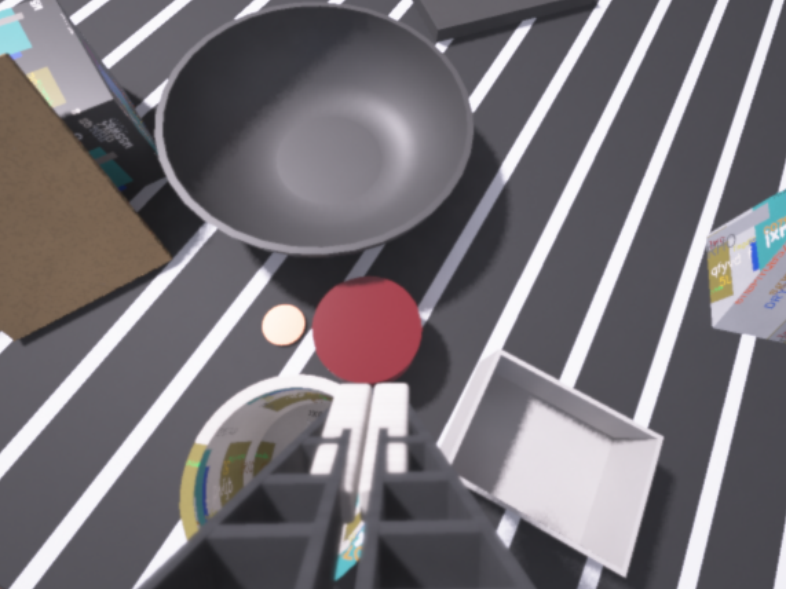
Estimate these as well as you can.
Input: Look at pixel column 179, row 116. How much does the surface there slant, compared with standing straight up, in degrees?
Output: roughly 21 deg
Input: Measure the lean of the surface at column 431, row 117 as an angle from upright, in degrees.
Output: roughly 42 deg
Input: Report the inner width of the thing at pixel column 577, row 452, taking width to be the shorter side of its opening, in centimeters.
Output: roughly 4.7 cm
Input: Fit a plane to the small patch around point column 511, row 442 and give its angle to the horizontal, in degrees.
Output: roughly 0 deg
